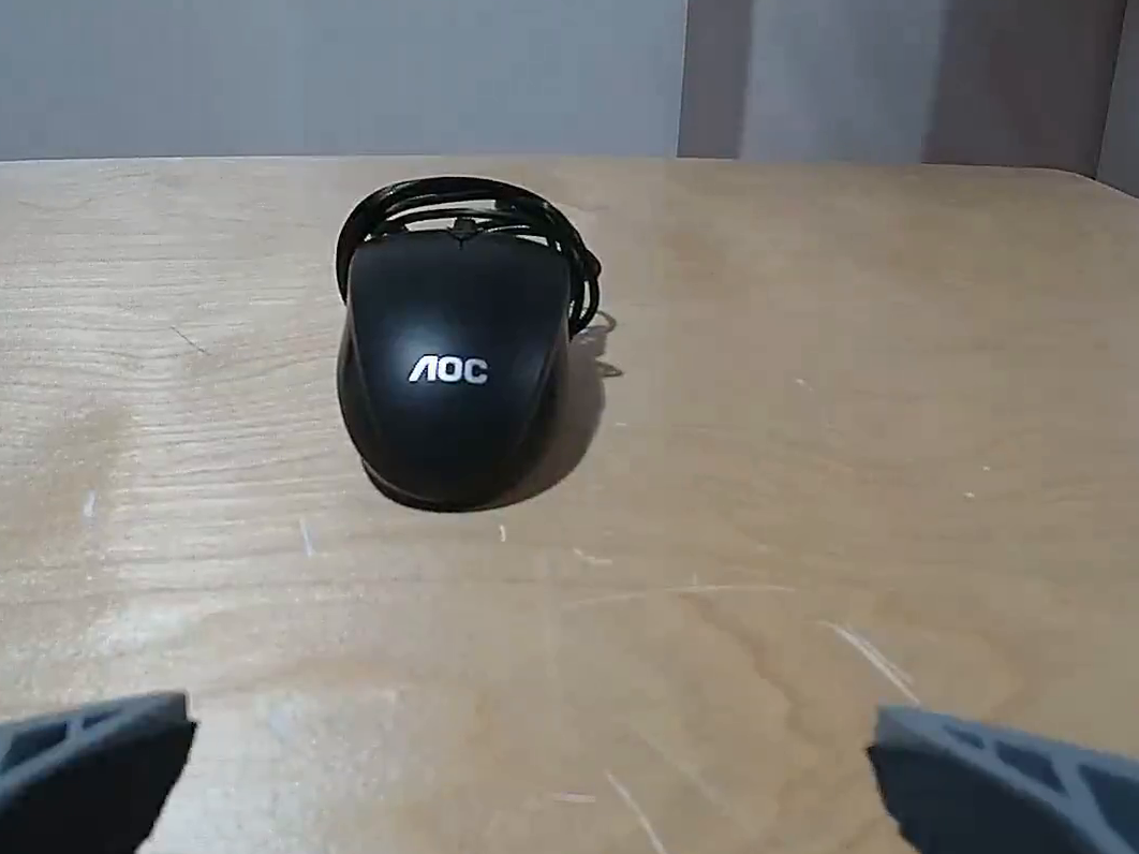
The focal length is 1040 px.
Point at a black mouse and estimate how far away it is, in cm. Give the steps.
Position in the image: (472, 284)
Edges: (340, 344), (572, 340)
Size in pixels = sqrt((572 - 340)**2 + (344 - 340)**2) = 232 px
True size ~ 5.5 cm
Depth = focal length * true size / size in pixels = 1040 * 5.5 / 232 = 24.7 cm
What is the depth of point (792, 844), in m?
0.15
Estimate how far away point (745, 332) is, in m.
0.34
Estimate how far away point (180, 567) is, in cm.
21.0
